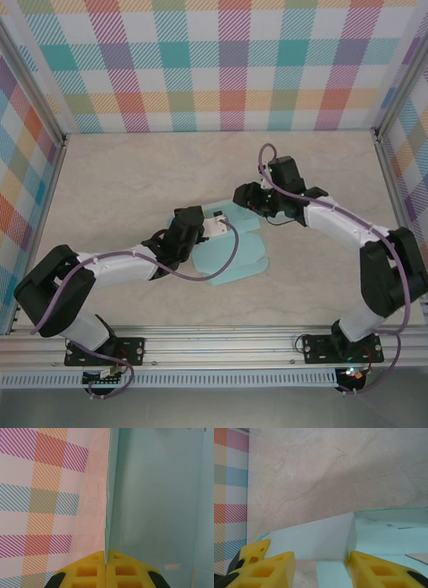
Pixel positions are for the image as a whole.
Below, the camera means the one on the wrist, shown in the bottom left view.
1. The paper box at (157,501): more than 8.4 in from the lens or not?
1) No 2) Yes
1)
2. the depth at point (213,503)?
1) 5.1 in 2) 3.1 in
1)
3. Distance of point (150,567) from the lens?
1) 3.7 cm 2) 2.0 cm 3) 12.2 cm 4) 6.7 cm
4)
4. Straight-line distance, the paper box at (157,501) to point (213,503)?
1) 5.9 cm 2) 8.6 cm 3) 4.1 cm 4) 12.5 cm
1)
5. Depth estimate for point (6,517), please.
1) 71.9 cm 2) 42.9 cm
2)
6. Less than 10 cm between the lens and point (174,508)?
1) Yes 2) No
2)
